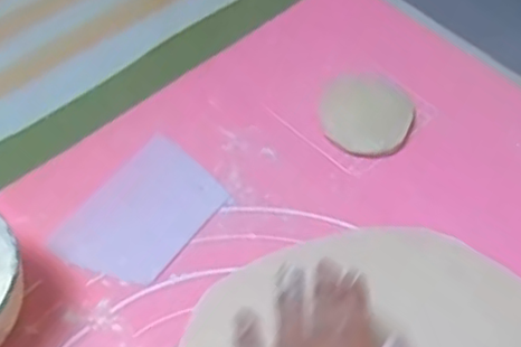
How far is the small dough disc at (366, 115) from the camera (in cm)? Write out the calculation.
Opposite edges: (318, 115), (415, 115)
Real size ≈ 7.4 cm
Size in pixels = 415 - 318 = 97 px
Focal length ≈ 700 px
Depth = focal length · real size / size in pixels = 700 · 7.4 / 97 = 53.4 cm
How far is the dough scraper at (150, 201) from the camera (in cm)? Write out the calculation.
Opposite edges: (179, 146), (69, 263)
Real size ≈ 11.0 cm
Size in pixels = √((179 - 69)² + (263 - 146)²) = 161 px
Depth = focal length · real size / size in pixels = 700 · 11.0 / 161 = 47.8 cm
